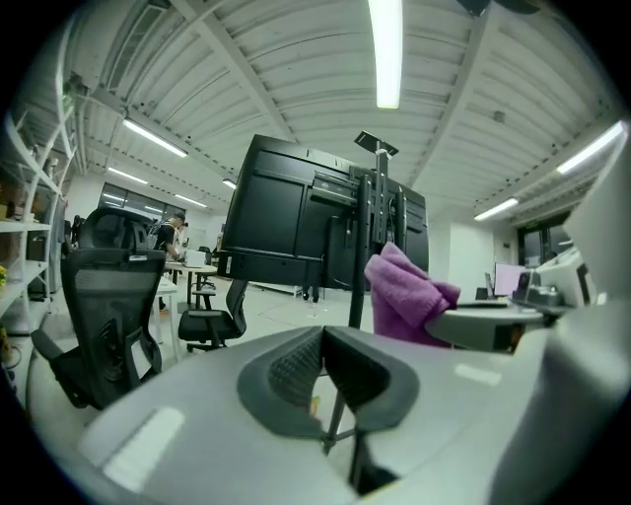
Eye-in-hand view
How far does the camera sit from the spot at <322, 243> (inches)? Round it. Looking through the camera, the spot at <322, 243> is about 25 inches away.
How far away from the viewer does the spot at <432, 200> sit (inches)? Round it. The spot at <432, 200> appears at a camera distance of 117 inches.
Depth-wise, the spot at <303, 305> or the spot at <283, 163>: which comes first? From the camera's viewpoint, the closer of the spot at <303, 305> and the spot at <283, 163> is the spot at <283, 163>.
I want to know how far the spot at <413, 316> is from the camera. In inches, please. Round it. In camera coordinates, the spot at <413, 316> has a depth of 4 inches.
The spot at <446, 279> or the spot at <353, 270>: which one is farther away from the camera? In terms of distance to the camera, between the spot at <446, 279> and the spot at <353, 270> the larger belongs to the spot at <446, 279>.
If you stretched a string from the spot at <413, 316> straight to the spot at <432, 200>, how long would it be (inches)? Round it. A straight line from the spot at <413, 316> to the spot at <432, 200> would be 162 inches long.
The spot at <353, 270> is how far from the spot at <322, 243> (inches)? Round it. The direct distance between the spot at <322, 243> and the spot at <353, 270> works out to 7 inches.
